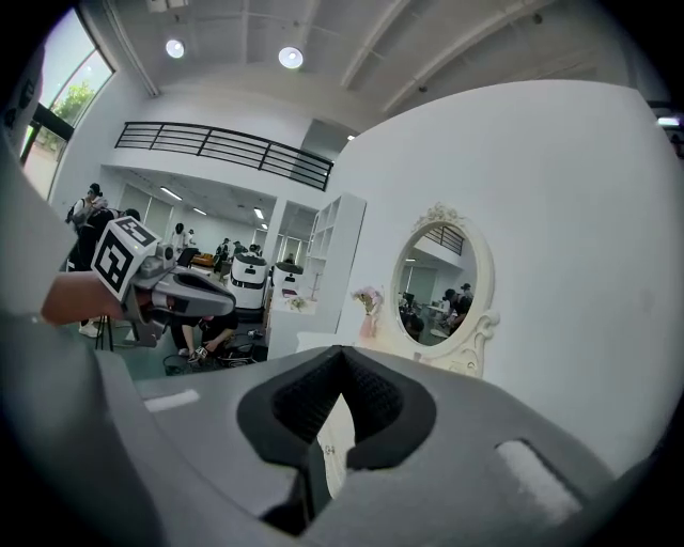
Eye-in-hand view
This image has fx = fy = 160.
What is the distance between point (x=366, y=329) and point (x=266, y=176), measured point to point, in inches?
133.2
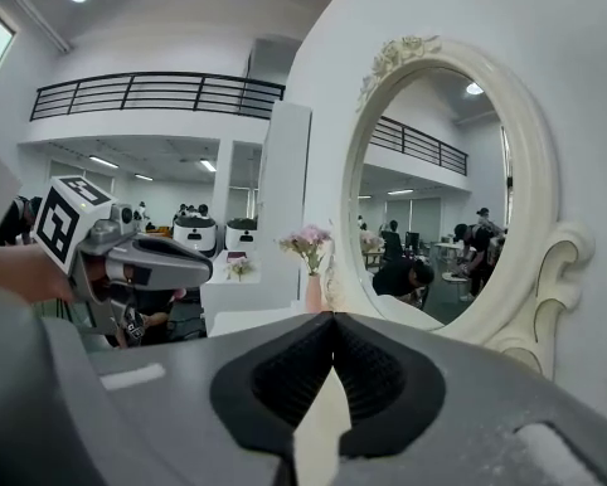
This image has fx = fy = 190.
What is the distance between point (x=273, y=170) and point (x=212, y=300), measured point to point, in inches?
32.7
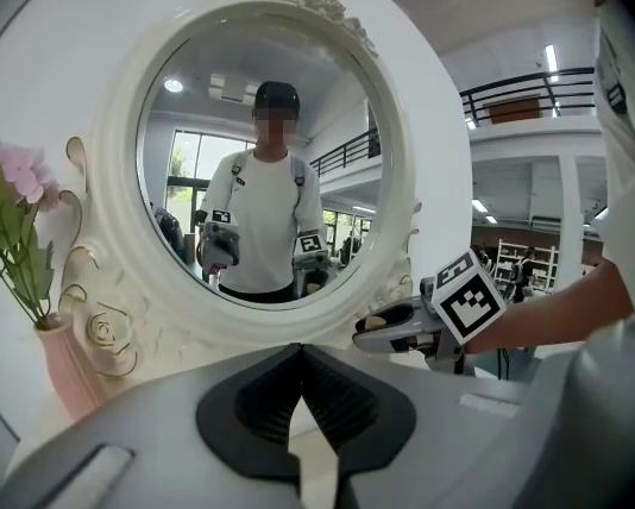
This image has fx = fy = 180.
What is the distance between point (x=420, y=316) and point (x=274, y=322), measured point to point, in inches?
7.9
